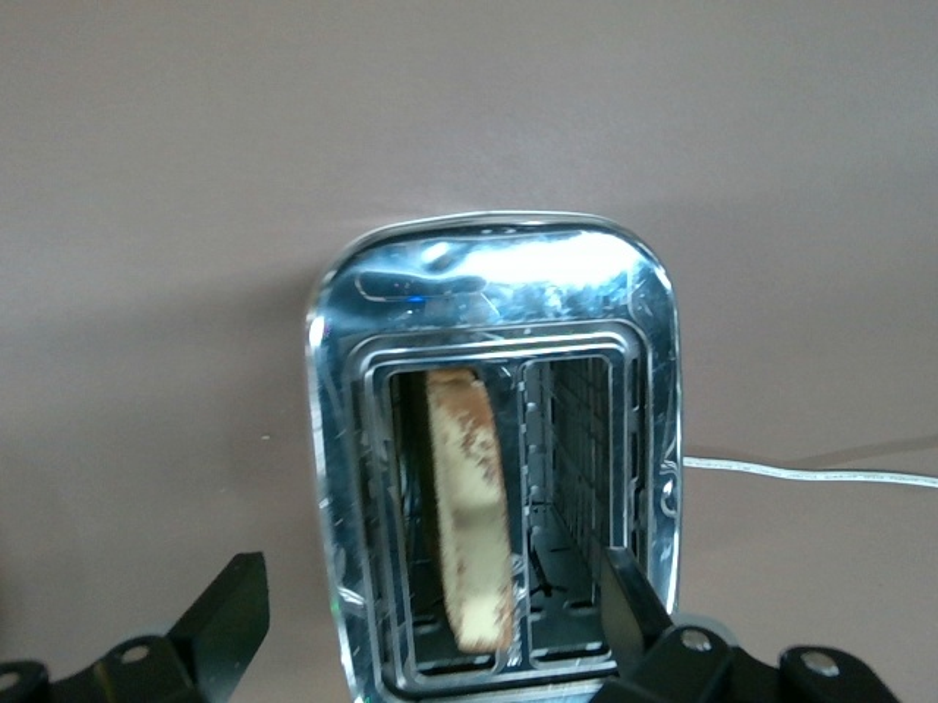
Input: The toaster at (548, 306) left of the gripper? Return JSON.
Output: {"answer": false}
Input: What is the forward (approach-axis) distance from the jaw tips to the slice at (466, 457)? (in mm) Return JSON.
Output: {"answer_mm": 57}
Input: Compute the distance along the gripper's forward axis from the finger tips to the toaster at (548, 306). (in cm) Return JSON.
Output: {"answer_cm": 6.4}
